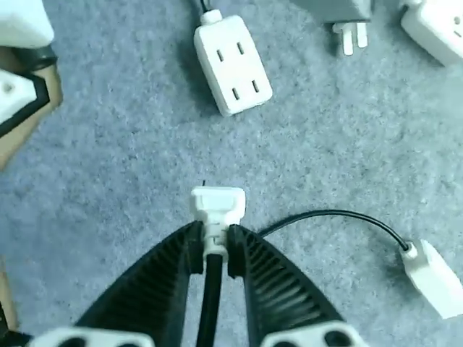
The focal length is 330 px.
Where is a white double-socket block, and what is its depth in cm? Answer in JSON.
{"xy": [233, 63], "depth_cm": 17.6}
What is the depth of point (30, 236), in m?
0.180
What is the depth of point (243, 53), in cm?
17.8
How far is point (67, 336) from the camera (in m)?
0.072
